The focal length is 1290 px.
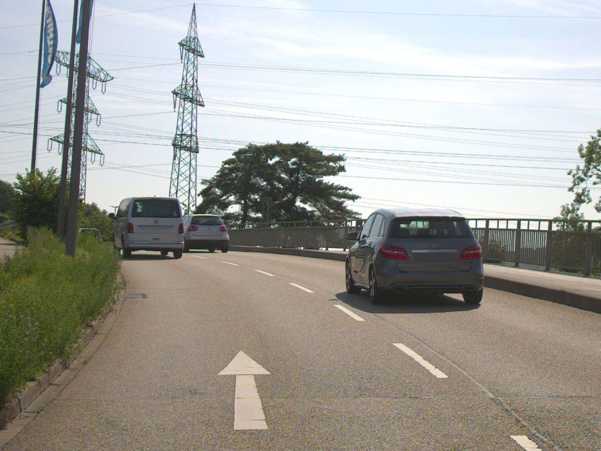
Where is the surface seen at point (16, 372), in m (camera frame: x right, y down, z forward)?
(-2.03, 1.04, 9.28)

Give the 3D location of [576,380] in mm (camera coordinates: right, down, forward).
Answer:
(2461, 1376, 11512)

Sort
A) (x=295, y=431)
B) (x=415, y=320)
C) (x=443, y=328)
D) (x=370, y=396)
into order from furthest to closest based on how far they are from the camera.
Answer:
(x=415, y=320), (x=443, y=328), (x=370, y=396), (x=295, y=431)

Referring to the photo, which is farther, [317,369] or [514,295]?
[514,295]

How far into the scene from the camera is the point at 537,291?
22.4 meters

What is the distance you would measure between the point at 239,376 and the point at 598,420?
3667 mm

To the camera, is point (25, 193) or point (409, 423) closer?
point (409, 423)

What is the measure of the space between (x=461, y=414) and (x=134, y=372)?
12.2ft

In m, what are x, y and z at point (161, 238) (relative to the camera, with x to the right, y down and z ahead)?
(-4.26, 0.38, 39.55)

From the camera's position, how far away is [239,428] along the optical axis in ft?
29.7

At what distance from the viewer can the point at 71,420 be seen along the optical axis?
31.0 feet

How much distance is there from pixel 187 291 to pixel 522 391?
13.0 meters

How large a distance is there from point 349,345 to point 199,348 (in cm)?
173

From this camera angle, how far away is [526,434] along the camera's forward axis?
880 cm

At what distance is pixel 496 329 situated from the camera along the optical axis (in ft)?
54.1

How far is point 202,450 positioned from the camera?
8224mm

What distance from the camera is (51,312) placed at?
37.0 feet

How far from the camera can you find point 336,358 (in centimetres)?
1330

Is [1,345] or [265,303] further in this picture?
[265,303]

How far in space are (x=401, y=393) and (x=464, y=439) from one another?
81.3 inches

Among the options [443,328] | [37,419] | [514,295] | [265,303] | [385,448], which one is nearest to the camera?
[385,448]

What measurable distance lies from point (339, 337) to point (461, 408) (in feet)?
17.8

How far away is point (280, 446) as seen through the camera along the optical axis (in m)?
8.30
